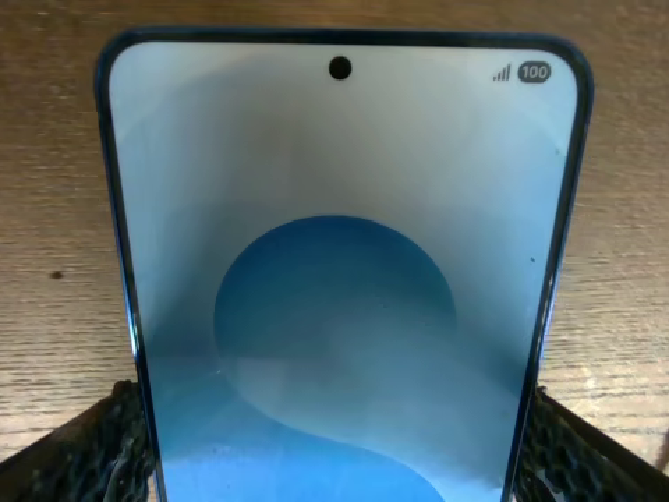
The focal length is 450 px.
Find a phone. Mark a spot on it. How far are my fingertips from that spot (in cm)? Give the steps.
Where the fingertips would meet: pixel (339, 411), depth ≈ 9.5 cm
Phone: pixel (340, 162), depth ≈ 7.3 cm
Forward = object depth − fingertip depth = 7.3 − 9.5 = -2.2 cm
Right of the fingertips ≈ 0.0 cm
Down from the fingertips ≈ -4.8 cm
Total distance = √(forward² + right² + down²) = √((-2.2)² + 0.0² + (-4.8)²) = 5.3 cm
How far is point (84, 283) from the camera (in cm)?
15.2
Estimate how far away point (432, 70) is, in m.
0.068
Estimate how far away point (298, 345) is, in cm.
8.4
